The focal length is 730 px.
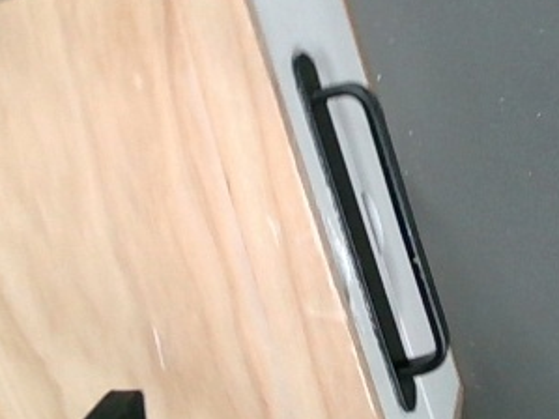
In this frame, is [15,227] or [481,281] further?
[481,281]

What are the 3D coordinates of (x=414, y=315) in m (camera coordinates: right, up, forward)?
(0.082, -0.064, 0.437)

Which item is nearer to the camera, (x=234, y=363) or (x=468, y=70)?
(x=234, y=363)

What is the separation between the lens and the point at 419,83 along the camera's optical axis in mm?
521

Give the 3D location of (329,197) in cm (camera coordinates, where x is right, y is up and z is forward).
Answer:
(2.6, 0.6, 37.1)

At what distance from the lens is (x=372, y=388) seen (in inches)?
14.22

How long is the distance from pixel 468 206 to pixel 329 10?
17.8 centimetres

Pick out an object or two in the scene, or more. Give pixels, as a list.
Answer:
- handle [401,245]

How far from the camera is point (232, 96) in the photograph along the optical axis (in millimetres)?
339

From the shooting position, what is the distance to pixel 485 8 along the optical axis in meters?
0.493

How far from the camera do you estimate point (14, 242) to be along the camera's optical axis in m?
0.396

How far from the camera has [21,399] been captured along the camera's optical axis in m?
0.421

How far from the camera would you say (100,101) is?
0.361m

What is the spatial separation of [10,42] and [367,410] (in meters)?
0.248

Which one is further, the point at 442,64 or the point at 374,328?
the point at 442,64

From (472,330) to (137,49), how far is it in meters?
0.343

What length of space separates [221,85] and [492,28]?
0.808ft

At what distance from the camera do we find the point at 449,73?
1.679 ft
